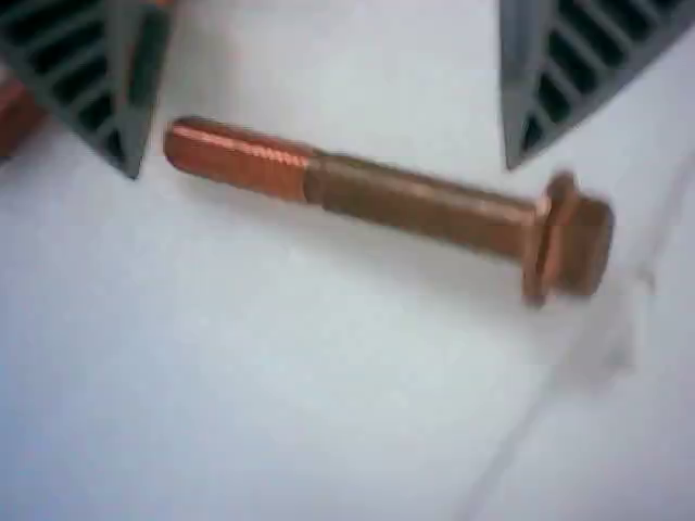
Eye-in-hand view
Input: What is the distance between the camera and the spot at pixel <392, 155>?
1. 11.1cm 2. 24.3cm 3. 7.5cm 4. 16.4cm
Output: 4
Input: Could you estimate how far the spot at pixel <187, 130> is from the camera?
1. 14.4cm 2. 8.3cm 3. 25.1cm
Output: 1
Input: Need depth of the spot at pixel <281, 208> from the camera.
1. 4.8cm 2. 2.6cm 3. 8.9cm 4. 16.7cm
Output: 4
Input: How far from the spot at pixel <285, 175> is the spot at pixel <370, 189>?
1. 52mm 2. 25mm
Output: 2
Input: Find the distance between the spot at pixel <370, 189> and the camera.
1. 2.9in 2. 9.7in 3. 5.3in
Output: 3
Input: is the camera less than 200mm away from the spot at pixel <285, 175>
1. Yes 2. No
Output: 1
